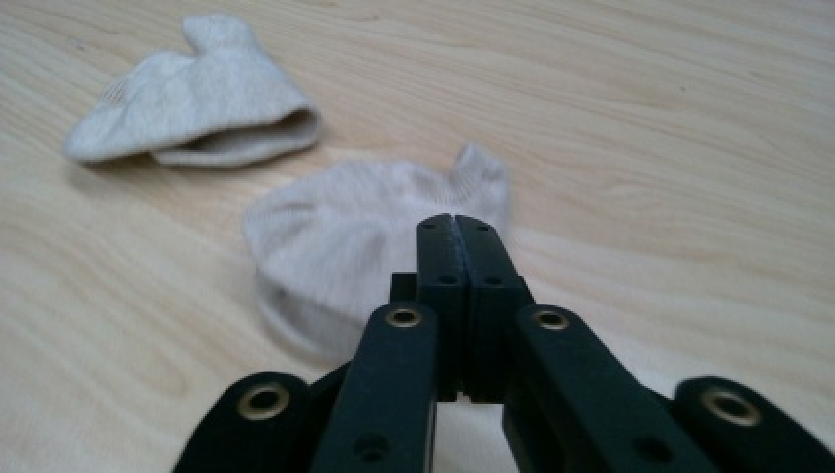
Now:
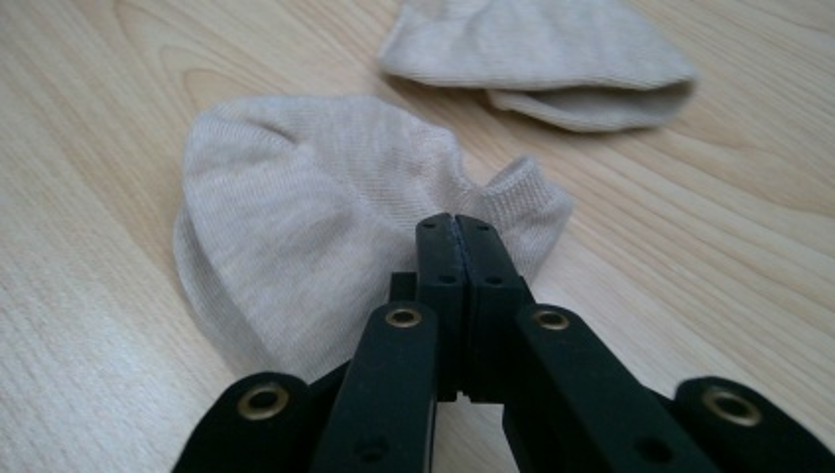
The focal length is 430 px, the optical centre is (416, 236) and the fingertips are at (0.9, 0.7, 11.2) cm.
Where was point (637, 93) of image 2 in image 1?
[272, 126]
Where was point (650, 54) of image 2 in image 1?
[271, 96]
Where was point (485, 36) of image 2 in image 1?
[131, 114]
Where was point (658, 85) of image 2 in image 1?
[279, 117]
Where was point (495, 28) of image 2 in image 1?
[139, 107]
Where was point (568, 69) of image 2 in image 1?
[196, 123]
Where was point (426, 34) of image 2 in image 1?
[89, 123]
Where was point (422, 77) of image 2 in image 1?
[85, 156]
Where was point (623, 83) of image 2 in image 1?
[245, 122]
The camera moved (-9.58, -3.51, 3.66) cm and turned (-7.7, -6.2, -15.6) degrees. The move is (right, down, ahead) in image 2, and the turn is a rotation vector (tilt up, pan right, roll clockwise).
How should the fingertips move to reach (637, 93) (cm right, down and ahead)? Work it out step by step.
Same point in image 1: (272, 126)
Lens distortion: small
With the camera's turn undone = (272, 126) rotated by (7.7, 6.2, 15.6) degrees = (359, 36)
Disparity in x = 359 - 637 = -278 px
Pixels from centre = 359 - 416 = -57 px
Depth = (focal length · move right - pixels from centre · move ahead) / disparity = (430 · (-9.58) - (-57) · 3.66) / (-278) = (-4119.4 - (-208.62)) / (-278) = -3910.78 / (-278) = 14.1 cm
Right of the camera = (x - centre x) · depth / focal length = (637 - 416) · 14.1 / 430 = 7.2 cm
Down from the camera = (y - centre y) · depth / focal length = (93 - 236) · 14.1 / 430 = -4.7 cm
Offset = (right, down, depth) - fingertips = (7.2, -4.7, 14.1) - (0.9, 0.7, 11.2) = (6.3, -5.4, 2.9) cm
Between the fingers? no
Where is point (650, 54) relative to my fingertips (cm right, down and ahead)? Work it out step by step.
Same point in image 1: (271, 96)
Lens distortion: small
With the camera's turn undone = (271, 96) rotated by (7.7, 6.2, 15.6) degrees = (365, 4)
Disparity in x = 365 - 650 = -285 px
Pixels from centre = 365 - 416 = -51 px
Depth = (focal length · move right - pixels from centre · move ahead) / disparity = (430 · (-9.58) - (-51) · 3.66) / (-285) = (-4119.4 - (-186.66)) / (-285) = -3932.74 / (-285) = 13.8 cm
Right of the camera = (x - centre x) · depth / focal length = (650 - 416) · 13.8 / 430 = 7.5 cm
Down from the camera = (y - centre y) · depth / focal length = (54 - 236) · 13.8 / 430 = -5.8 cm
Offset = (right, down, depth) - fingertips = (7.5, -5.8, 13.8) - (0.9, 0.7, 11.2) = (6.6, -6.5, 2.6) cm
Between the fingers? no
